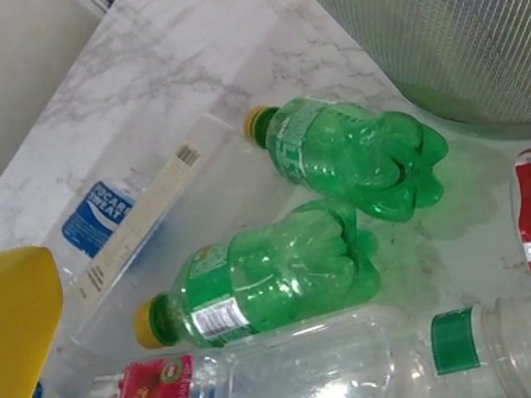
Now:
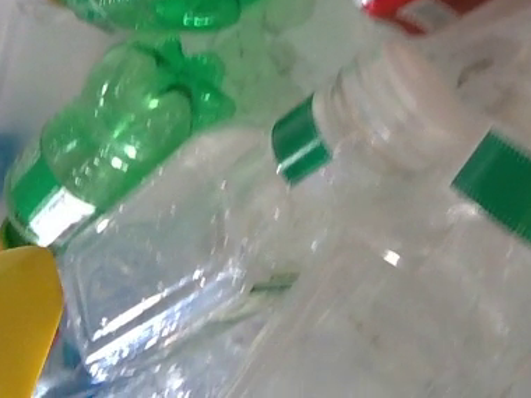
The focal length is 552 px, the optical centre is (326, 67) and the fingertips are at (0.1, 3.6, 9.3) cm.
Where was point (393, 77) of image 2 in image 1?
out of view
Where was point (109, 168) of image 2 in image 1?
[277, 296]
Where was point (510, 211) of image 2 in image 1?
out of view
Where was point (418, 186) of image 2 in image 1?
out of view
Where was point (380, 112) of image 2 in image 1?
[526, 346]
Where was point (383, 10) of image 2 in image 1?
out of view
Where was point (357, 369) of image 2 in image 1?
out of view
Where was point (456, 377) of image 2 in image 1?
out of view
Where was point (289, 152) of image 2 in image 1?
[445, 347]
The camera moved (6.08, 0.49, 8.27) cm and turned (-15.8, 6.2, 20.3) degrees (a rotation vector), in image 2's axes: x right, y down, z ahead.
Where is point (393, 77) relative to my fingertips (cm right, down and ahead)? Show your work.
Same point in image 1: out of view, so can't triangulate
Depth ≈ 15.7 cm
Right of the camera = (x - centre x) * depth / focal length = (393 - 326) * 15.7 / 552 = 1.9 cm
Down from the camera = (y - centre y) * depth / focal length = (77 - 67) * 15.7 / 552 = 0.3 cm
From the fingertips = (right, down, depth) - fingertips = (1.9, 0.3, 15.7) - (0.1, 3.6, 9.3) = (1.8, -3.3, 6.4) cm
Between the fingers? no
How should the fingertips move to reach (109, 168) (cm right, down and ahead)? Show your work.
Same point in image 1: (277, 296)
Lens distortion: small
Without the rotation = (277, 296) rotated by (15.8, -6.2, -20.3) degrees = (275, 149)
Shift in x = 275 - 109 = 166 px
Pixels from centre = 275 - 326 = -51 px
Depth = (focal length * move right - pixels from centre * move ahead) / shift = (552 * 6.08 - (-51) * 8.27) / 166 = (3356.16 - (-421.77)) / 166 = 3777.93 / 166 = 22.8 cm
Right of the camera = (x - centre x) * depth / focal length = (109 - 326) * 22.8 / 552 = -9.0 cm
Down from the camera = (y - centre y) * depth / focal length = (168 - 67) * 22.8 / 552 = 4.2 cm
From the fingertips = (right, down, depth) - fingertips = (-9.0, 4.2, 22.8) - (0.1, 3.6, 9.3) = (-9.1, 0.6, 13.5) cm
Between the fingers? no
